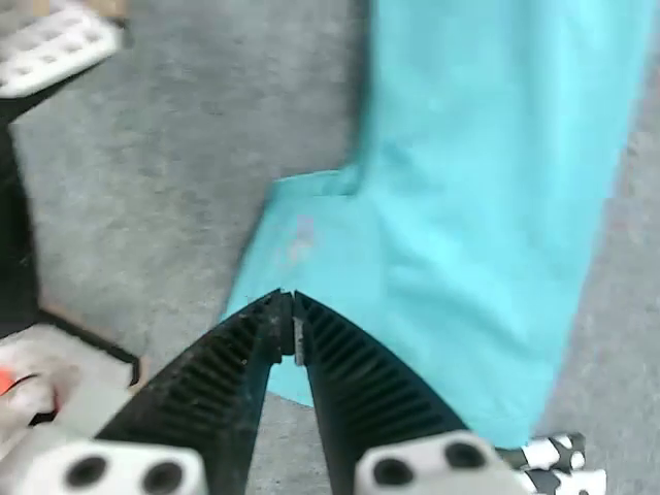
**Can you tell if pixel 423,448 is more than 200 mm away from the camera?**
No

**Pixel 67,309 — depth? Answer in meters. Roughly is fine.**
0.25

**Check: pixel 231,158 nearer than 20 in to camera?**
Yes

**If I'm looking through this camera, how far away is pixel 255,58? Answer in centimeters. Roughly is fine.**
22

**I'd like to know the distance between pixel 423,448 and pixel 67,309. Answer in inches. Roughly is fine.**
9

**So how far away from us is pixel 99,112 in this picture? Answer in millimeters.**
221

